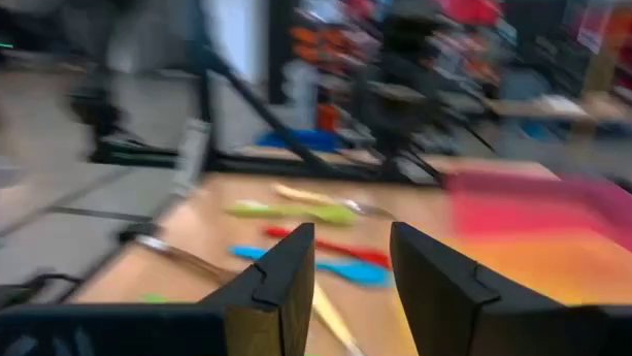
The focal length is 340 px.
Prompt: Which sits further from the lens, the point at (197,89) or the point at (328,346)?
[A] the point at (328,346)
[B] the point at (197,89)
Response: [B]

